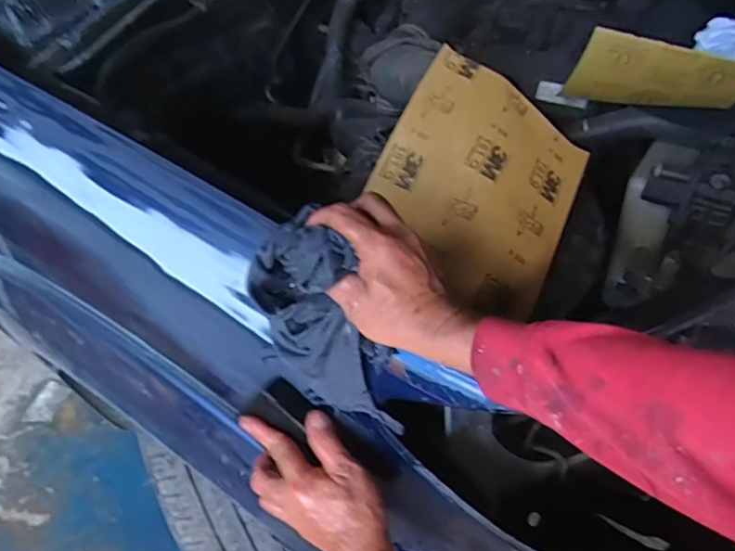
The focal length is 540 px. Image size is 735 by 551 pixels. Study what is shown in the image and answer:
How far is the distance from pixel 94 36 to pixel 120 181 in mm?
303

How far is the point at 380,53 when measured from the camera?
0.814 metres

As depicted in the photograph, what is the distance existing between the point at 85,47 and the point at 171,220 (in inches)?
14.23

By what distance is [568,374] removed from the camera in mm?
323

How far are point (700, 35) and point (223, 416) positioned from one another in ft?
2.961

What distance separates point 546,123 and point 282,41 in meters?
0.659

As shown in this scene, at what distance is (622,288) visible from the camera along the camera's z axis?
27.19 inches

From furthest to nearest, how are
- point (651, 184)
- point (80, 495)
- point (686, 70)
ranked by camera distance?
point (80, 495) → point (686, 70) → point (651, 184)

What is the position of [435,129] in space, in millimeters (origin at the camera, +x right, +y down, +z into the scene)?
(80, -169, 630)

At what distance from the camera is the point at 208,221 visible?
512 millimetres

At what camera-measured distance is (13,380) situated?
205.4 centimetres

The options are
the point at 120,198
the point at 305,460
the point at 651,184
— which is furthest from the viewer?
the point at 651,184

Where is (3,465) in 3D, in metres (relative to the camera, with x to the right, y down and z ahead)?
(-1.161, 0.609, 1.784)

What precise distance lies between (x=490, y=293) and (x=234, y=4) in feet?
2.433

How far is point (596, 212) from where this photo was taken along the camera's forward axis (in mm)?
695

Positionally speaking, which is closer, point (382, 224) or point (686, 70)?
point (382, 224)

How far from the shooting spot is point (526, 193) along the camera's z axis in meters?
0.622

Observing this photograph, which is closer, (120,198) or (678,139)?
(120,198)

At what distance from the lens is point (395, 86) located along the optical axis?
0.805m

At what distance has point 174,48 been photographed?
98.1cm

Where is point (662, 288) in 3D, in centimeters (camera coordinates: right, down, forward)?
(35.4, 1.6, 63.3)

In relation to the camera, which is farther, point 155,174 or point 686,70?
point 686,70

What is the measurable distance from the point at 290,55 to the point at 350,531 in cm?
96.9
